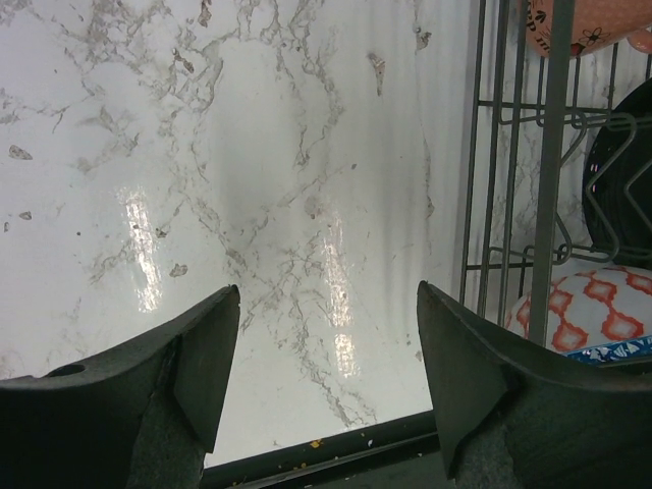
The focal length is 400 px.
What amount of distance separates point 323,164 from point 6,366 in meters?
0.222

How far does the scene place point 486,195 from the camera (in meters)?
0.289

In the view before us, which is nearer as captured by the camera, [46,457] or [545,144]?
[46,457]

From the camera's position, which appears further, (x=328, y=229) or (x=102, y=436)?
(x=328, y=229)

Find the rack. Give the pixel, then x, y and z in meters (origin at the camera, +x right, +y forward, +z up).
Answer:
(550, 153), at (0.097, 0.176, 0.041)

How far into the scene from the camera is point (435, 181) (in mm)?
278

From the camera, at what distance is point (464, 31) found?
0.870ft

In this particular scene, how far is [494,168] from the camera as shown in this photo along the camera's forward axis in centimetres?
28.6

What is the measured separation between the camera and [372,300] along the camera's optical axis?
0.920ft

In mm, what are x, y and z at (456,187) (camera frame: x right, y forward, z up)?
(89, 282, 41)

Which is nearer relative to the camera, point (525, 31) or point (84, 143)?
point (84, 143)

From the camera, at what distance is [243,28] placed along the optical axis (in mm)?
232

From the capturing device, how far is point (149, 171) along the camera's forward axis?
23.1 centimetres

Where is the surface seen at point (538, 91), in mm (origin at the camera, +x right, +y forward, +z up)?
(149, 286, 112)

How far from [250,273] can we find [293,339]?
2.17 inches

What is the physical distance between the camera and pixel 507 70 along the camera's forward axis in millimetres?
279

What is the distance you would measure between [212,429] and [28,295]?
179 mm

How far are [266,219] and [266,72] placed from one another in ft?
0.290
